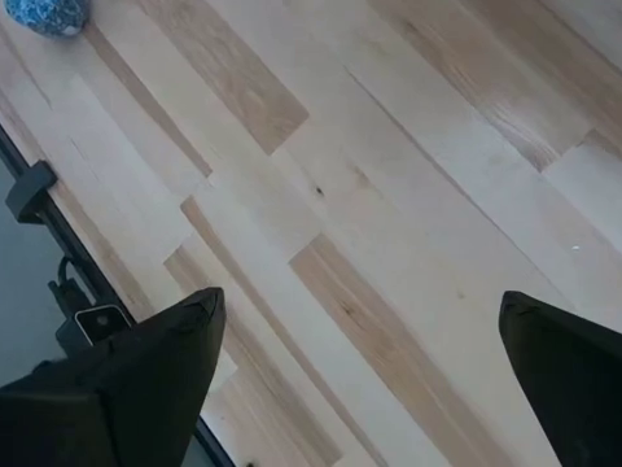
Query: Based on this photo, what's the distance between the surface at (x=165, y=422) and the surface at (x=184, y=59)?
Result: 0.356 m
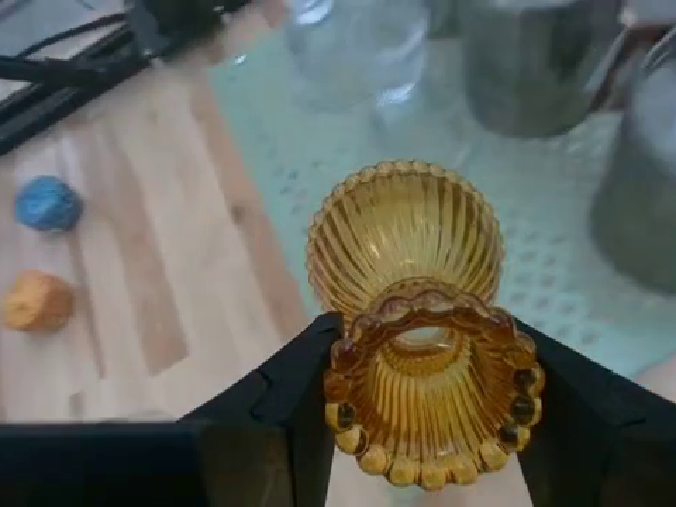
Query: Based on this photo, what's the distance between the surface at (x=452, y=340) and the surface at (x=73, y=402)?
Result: 0.493 m
